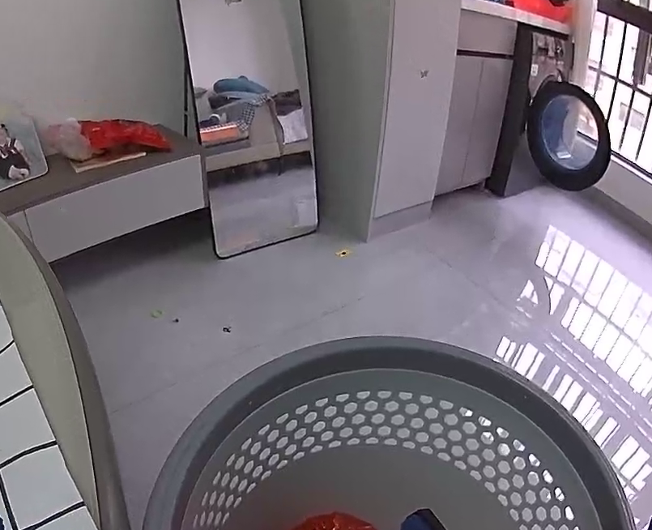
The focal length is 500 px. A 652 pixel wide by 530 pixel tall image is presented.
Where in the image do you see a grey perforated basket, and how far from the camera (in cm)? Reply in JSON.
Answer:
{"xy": [364, 358], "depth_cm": 30.2}

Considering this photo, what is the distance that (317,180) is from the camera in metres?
1.86

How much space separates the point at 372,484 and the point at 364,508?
0.086ft

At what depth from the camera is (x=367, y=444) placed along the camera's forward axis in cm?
34.0

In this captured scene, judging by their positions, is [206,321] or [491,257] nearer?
[206,321]

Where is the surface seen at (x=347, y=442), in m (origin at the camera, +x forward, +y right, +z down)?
(0.337, 0.018, 0.124)

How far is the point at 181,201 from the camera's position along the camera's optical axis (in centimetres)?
144.2

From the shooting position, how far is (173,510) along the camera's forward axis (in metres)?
0.20

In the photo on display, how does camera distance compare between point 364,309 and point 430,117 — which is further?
point 430,117

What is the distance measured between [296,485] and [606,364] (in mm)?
1491

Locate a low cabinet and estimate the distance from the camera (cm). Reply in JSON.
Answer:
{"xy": [121, 187], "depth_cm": 128.3}

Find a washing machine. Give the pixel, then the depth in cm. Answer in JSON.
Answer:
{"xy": [566, 130], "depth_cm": 222.9}

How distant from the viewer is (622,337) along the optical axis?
159.5 cm

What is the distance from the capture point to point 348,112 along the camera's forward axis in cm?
163.0

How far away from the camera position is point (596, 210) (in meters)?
2.49

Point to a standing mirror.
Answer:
(244, 33)

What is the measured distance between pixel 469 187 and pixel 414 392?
2174 millimetres

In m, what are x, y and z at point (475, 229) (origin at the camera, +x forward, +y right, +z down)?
(2.008, 0.627, -0.165)

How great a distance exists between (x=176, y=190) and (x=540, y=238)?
1534mm

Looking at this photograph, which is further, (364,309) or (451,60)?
(451,60)

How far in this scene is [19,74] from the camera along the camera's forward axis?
1.14m
